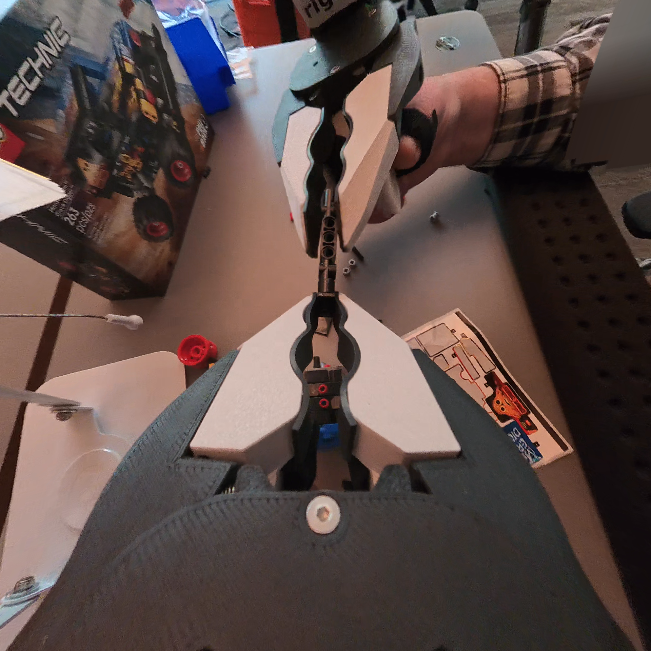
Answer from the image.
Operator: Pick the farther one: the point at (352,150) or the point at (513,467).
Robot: the point at (352,150)
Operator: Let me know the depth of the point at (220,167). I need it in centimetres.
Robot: ~37.2 centimeters
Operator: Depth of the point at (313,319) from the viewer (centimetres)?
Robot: ~12.6 centimeters
